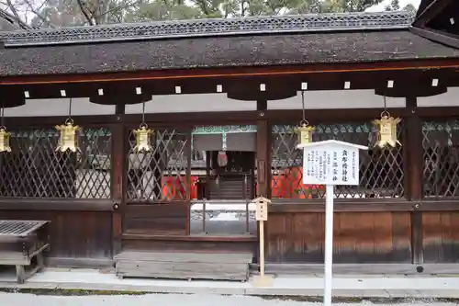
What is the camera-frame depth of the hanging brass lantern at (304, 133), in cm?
487.5
